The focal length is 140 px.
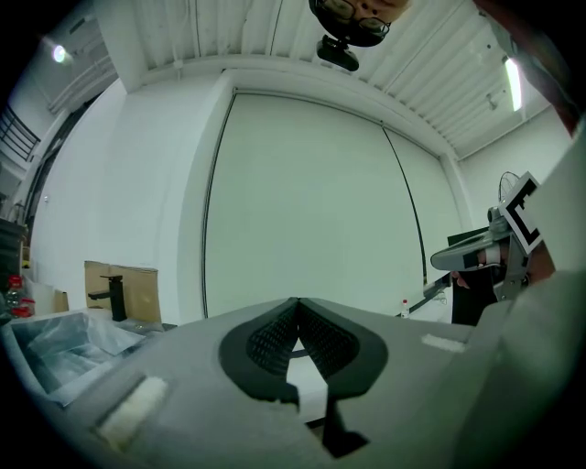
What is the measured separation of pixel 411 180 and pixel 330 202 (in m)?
1.169

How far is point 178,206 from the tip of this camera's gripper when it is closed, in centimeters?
62.1

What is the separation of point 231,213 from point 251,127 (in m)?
0.687

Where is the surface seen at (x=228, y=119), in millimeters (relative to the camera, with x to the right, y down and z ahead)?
(-517, -866, 823)

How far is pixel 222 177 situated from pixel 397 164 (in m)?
1.650

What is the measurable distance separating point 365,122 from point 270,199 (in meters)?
1.510

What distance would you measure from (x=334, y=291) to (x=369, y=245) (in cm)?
39.7

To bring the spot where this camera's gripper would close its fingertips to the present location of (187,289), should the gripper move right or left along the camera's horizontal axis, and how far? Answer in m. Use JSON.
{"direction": "left", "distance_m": 0.457}

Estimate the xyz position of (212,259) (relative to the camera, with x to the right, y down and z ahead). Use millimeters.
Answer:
(-420, 140, 632)

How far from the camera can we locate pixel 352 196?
927 millimetres

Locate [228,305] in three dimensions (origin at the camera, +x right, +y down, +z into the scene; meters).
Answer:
(-0.338, 0.368, 0.605)

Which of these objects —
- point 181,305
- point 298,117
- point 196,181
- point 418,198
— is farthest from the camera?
point 418,198

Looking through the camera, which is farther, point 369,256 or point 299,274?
point 369,256

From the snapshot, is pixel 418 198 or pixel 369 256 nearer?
pixel 369 256

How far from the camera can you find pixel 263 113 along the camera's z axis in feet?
2.980

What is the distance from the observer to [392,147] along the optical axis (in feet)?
4.134

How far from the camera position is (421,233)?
107.8 centimetres

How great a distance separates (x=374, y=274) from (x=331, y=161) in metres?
0.867

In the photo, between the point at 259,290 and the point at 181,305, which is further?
the point at 259,290

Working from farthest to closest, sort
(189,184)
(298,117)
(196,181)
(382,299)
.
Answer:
(298,117), (382,299), (196,181), (189,184)

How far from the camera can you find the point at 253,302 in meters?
0.639

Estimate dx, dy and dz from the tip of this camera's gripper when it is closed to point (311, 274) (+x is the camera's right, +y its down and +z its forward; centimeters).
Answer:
(8.0, 18.1, 63.4)

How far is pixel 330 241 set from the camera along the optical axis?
813 millimetres

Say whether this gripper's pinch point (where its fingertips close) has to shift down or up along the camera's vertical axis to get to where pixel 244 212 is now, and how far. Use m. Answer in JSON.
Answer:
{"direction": "up", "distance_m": 0.158}

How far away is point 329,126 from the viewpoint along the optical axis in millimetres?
1044

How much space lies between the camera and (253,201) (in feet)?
2.444

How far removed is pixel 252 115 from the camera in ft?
2.882
